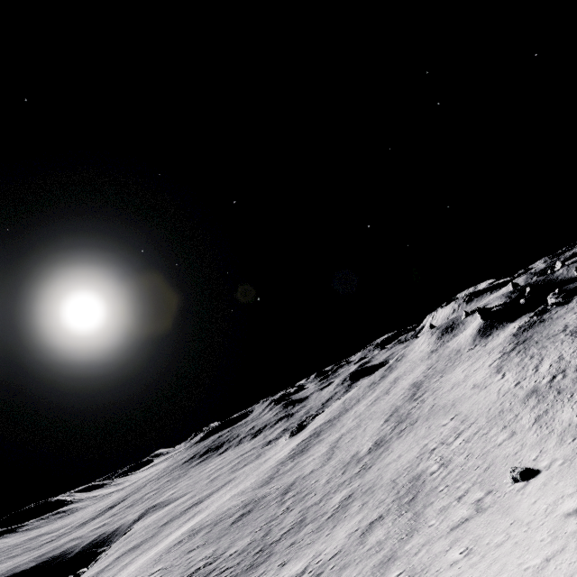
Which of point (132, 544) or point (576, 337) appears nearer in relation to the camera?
point (576, 337)

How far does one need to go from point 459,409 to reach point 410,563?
74.4 ft

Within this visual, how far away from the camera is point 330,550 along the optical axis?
907 inches

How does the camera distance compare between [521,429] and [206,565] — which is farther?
[206,565]

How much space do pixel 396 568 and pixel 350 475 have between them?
21556mm

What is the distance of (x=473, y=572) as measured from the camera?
474 inches

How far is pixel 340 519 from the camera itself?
27062mm

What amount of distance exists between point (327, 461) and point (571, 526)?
41.6 metres

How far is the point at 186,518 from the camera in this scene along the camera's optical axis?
72.4m

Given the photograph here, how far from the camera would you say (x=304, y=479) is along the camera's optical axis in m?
45.1

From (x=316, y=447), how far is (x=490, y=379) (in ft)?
133

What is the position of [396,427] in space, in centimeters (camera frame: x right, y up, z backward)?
(1563, -2020, -4184)

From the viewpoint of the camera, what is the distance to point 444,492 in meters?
20.8

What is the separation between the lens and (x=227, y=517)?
148 feet

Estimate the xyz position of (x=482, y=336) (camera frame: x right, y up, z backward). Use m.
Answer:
(39.35, -9.77, -58.44)

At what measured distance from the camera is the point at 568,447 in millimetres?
16250

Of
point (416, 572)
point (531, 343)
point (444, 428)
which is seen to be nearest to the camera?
point (416, 572)

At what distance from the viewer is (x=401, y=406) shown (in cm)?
5069

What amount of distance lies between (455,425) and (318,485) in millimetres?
20010

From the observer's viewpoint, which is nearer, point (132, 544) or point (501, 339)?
point (501, 339)

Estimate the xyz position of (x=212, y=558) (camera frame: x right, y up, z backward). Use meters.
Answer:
(-8.72, -30.92, -33.03)

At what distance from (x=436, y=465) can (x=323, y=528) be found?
12181 mm

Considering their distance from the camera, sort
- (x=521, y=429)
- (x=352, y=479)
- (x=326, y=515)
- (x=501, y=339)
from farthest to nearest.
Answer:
(x=501, y=339) > (x=352, y=479) > (x=326, y=515) > (x=521, y=429)
